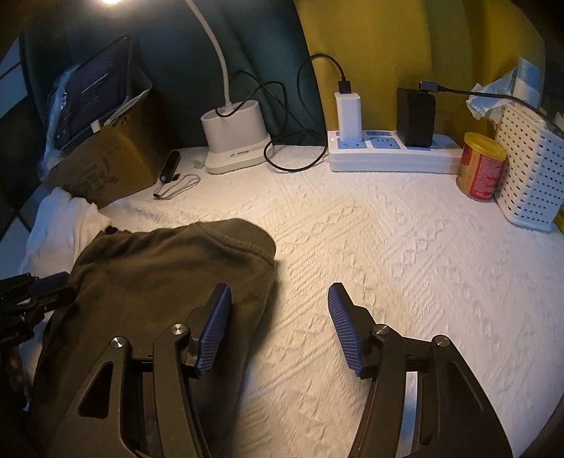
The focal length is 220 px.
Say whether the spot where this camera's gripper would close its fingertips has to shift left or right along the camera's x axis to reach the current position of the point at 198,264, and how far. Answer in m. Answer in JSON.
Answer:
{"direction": "left", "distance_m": 0.061}

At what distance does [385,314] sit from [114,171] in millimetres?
399

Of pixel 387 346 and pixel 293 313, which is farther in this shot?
pixel 293 313

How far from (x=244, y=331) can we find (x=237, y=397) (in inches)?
1.70

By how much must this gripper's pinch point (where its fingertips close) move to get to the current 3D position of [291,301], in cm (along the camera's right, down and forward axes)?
(0.7, 1.3, 1.7)

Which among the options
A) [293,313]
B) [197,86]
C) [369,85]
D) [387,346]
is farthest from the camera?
[197,86]

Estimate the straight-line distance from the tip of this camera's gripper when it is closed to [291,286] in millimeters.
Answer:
27

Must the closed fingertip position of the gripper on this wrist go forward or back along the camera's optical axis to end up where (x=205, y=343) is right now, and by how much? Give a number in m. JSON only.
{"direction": "back", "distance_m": 0.057}

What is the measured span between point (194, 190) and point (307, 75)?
216 mm

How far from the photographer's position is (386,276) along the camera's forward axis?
142mm

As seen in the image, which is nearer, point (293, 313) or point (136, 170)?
point (293, 313)

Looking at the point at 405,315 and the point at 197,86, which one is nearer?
the point at 405,315

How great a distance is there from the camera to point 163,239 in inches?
7.11

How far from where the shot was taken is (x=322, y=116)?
0.27 metres

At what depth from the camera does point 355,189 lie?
21.5cm

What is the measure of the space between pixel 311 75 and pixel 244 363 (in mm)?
313

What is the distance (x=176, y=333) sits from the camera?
7.1cm

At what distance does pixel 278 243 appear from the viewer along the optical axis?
0.607 feet

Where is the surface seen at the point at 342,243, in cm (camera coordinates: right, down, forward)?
(5.2, 1.1, 17.1)

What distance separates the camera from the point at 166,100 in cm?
29.7

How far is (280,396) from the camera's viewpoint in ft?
0.33

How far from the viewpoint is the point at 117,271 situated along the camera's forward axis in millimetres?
172

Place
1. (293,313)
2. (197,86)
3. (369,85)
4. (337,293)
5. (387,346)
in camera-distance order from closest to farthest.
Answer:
(387,346), (337,293), (293,313), (369,85), (197,86)

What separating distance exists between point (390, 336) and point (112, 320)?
0.671 feet

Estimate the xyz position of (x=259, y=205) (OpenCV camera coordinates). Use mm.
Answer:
(-20, -26, 225)

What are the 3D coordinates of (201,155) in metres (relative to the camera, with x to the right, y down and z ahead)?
(-0.135, -0.133, 0.347)

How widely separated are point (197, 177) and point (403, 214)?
269mm
